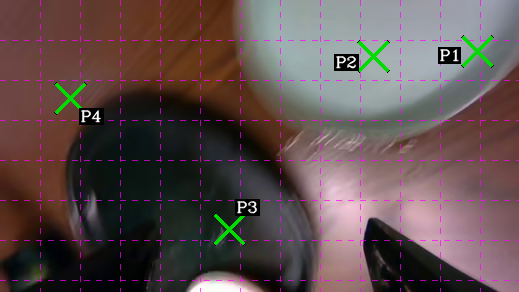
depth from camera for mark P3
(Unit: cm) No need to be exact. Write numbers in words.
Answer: thirty-one centimetres
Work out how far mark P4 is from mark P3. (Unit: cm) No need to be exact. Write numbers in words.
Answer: twenty-seven centimetres
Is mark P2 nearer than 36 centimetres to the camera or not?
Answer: yes
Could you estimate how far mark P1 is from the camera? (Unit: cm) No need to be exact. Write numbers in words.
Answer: nineteen centimetres
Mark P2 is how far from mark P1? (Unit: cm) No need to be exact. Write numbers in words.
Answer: seven centimetres
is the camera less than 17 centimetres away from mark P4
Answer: no
